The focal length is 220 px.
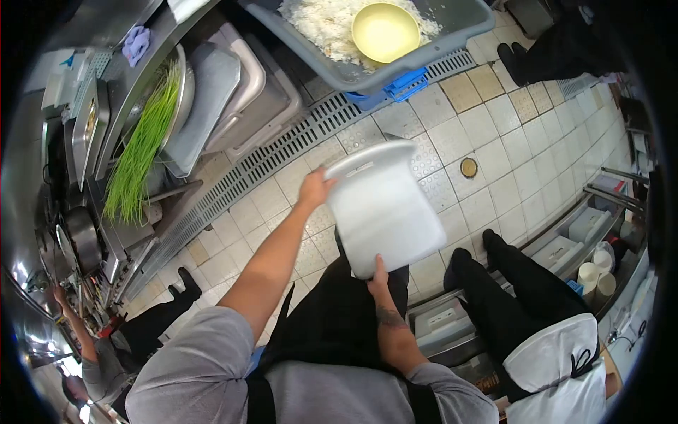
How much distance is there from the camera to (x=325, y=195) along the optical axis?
523 millimetres

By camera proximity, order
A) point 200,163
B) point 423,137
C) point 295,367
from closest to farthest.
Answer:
point 295,367, point 423,137, point 200,163

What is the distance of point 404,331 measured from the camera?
1.353 feet

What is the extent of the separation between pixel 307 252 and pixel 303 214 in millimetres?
881

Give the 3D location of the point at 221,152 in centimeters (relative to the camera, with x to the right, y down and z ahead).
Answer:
(-69.7, -43.5, 122.2)

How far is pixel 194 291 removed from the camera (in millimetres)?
1579

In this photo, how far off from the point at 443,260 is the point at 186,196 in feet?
5.908

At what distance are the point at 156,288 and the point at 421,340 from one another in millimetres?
2890

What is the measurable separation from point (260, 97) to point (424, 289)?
4.411 ft

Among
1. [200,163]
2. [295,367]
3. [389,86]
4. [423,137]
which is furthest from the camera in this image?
[200,163]

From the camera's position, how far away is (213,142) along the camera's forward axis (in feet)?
1.636

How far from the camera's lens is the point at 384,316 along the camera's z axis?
0.490m

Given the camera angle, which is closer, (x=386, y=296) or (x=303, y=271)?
(x=386, y=296)

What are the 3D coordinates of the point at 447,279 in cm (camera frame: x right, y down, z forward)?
(70.5, 35.3, 114.1)

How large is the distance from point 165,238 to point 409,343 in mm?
2043

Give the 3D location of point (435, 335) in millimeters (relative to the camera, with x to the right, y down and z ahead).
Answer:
(493, 544, 840)

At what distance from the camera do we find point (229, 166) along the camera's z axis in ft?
4.064

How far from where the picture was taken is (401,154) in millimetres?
580

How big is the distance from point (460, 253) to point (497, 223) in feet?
1.005

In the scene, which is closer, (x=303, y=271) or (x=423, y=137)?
(x=423, y=137)

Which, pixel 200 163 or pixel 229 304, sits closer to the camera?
pixel 229 304

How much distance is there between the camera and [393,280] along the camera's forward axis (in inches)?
27.95

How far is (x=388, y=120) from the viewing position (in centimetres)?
97.6
